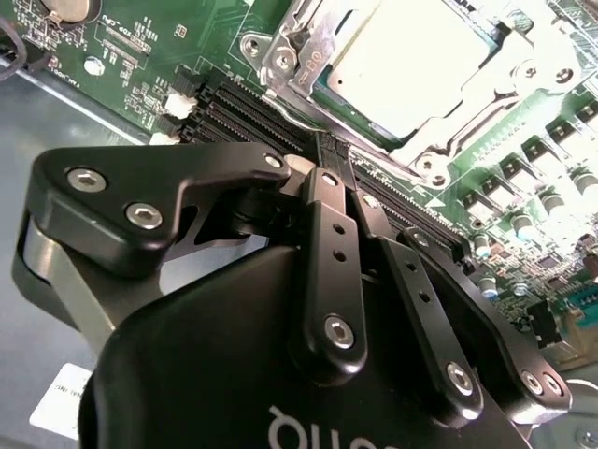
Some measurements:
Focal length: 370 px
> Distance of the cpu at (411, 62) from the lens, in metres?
0.126
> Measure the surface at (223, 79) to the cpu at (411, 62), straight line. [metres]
0.071
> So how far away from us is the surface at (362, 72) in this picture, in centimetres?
13.1
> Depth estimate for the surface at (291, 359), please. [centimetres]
6.7
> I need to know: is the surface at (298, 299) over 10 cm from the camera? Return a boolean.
False
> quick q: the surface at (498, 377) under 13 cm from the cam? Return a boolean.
True
